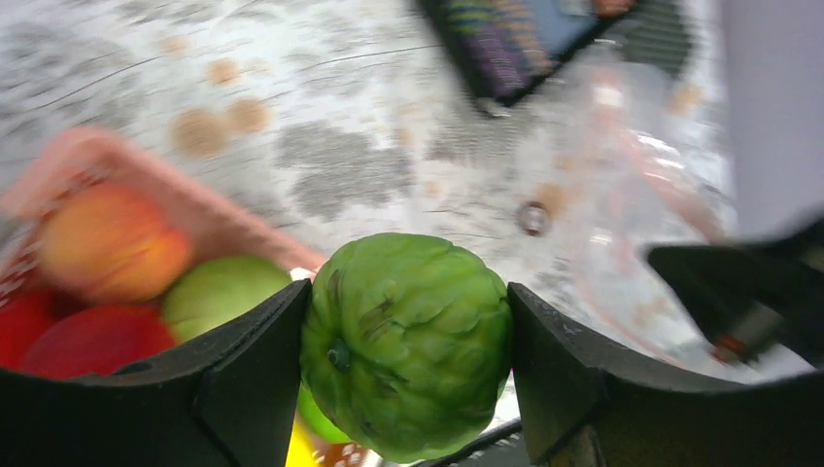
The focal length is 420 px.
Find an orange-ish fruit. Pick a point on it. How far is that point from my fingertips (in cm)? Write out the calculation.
Where the fingertips would meet: at (407, 290), depth ≈ 14.9 cm
Orange-ish fruit: at (113, 253), depth ≈ 24.3 cm
Forward = object depth - fingertip depth = 24.3 - 14.9 = 9.4 cm
Right of the fingertips ≈ -17.4 cm
Down from the fingertips ≈ -1.0 cm
Straight-line distance = √(forward² + right² + down²) = √(9.4² + (-17.4)² + (-1.0)²) = 19.8 cm
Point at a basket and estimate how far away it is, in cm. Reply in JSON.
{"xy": [89, 156], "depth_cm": 24.7}
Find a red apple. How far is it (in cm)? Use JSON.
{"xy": [110, 336], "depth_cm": 21.2}
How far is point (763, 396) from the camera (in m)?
0.04
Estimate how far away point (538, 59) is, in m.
0.42
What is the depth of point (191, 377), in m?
0.07
